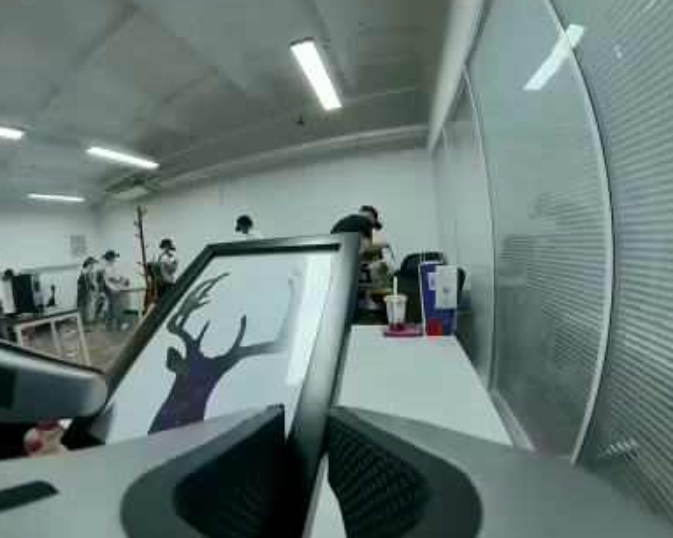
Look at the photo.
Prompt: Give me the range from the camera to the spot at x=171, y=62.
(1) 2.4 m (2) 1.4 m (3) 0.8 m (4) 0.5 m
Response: 1

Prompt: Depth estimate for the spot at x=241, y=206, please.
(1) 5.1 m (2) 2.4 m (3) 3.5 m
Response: 1

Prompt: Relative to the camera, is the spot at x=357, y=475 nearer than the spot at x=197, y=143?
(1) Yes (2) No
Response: 1

